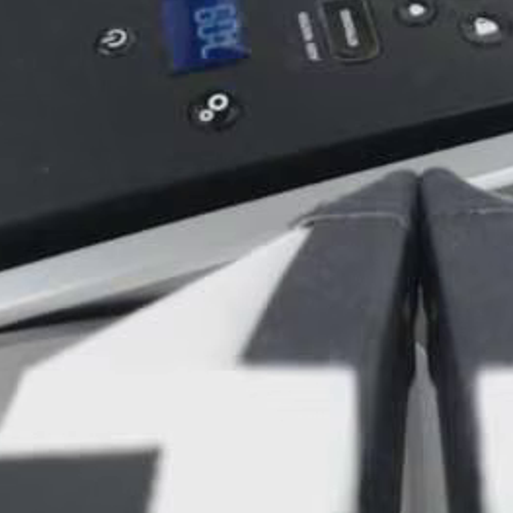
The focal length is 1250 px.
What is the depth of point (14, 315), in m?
0.235
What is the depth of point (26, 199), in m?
0.242
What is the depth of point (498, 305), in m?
0.081
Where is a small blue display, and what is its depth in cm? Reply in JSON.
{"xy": [203, 20], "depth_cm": 26.7}
